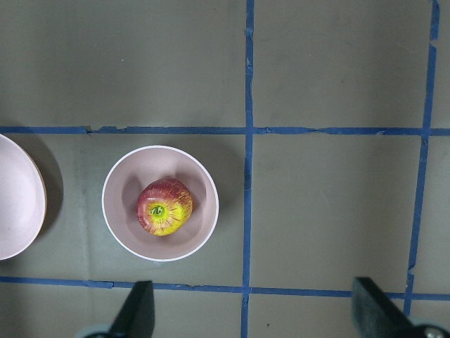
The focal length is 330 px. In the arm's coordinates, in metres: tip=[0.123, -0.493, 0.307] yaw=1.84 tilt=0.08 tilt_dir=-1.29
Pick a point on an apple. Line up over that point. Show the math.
Apple: at (164, 202)
Spot straight below the gripper: (253, 189)
Gap right in the picture: about -0.109 m
Gap up in the picture: about -0.004 m
Picture right, in the arm's axes = (cos(yaw), sin(yaw)) = (cos(1.84), sin(1.84)) = (-0.266, 0.964)
Picture up, in the arm's axes = (-sin(yaw), cos(yaw)) = (-0.964, -0.266)
Move = gap right * picture right + gap up * picture up = -0.109 * (-0.266, 0.964) + (-0.004) * (-0.964, -0.266) = (0.033, -0.104) m
Goal = tip + move = (0.123, -0.493) + (0.033, -0.104) = (0.156, -0.597) m
Distance to move = sqrt(0.033^2 + (-0.104)^2) = 0.109 m
Lined up before the move (within 0.02 m)? 0.109 >= 0.02, so no
